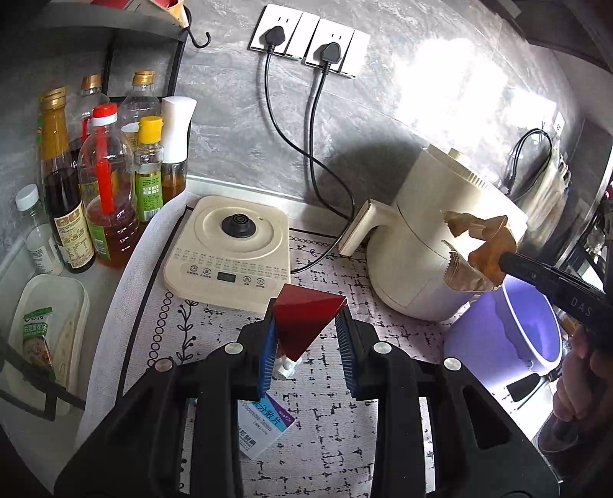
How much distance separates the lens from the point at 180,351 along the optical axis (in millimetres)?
219

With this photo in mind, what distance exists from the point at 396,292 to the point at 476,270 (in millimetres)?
213

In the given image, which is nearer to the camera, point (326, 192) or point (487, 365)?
point (487, 365)

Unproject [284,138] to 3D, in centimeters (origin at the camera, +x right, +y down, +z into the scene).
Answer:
(-3.5, -17.5, 35.9)

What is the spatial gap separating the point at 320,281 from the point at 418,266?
0.513 ft

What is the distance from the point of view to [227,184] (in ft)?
1.378

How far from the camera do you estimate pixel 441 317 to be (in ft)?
1.178

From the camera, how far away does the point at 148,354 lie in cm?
19.9

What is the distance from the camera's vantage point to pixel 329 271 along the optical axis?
0.405 metres

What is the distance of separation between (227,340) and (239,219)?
7.38 inches

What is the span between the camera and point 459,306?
0.343 meters

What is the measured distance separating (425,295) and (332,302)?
0.937 feet

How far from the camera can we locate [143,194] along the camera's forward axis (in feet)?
0.917

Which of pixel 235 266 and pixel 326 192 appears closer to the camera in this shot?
pixel 235 266

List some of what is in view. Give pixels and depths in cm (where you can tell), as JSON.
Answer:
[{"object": "patterned mat", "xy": [318, 395], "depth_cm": 23.2}, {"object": "purple bin", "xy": [509, 326]}]

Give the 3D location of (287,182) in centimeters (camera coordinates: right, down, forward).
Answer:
(-3.5, -12.1, 43.7)

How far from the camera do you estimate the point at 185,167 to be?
0.340 meters

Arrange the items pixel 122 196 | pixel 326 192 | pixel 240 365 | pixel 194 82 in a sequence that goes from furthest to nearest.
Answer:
pixel 326 192
pixel 194 82
pixel 122 196
pixel 240 365
